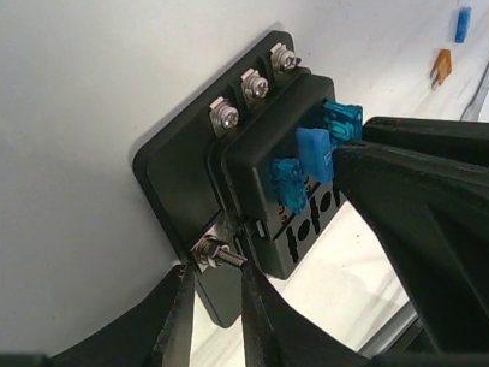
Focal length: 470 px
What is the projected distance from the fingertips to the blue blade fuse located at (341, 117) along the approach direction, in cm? 3.4 cm.
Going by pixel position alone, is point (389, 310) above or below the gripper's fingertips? Below.
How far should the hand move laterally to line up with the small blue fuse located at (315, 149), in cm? 3.5 cm right.
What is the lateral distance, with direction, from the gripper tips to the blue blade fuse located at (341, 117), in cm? 4.5 cm right.
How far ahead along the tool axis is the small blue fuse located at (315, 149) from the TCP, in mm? 22 mm.
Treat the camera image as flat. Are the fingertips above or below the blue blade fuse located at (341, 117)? Below.
